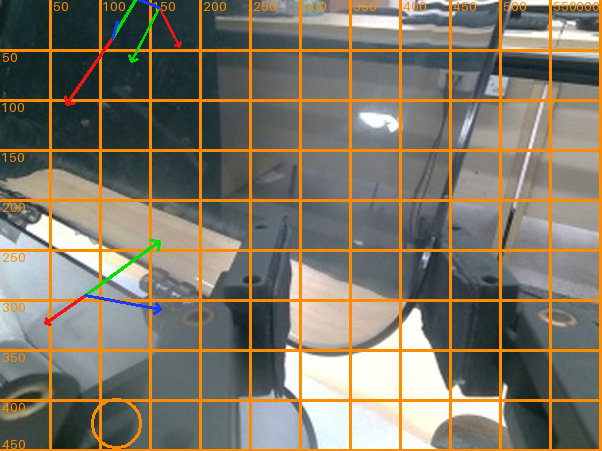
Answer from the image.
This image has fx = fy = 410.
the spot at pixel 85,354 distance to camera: 19.2cm
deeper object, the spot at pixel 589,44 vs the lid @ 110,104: the spot at pixel 589,44
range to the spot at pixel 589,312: 119.6cm
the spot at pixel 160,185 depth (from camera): 18.7cm
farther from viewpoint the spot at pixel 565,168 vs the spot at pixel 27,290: the spot at pixel 565,168
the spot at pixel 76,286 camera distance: 16.4cm
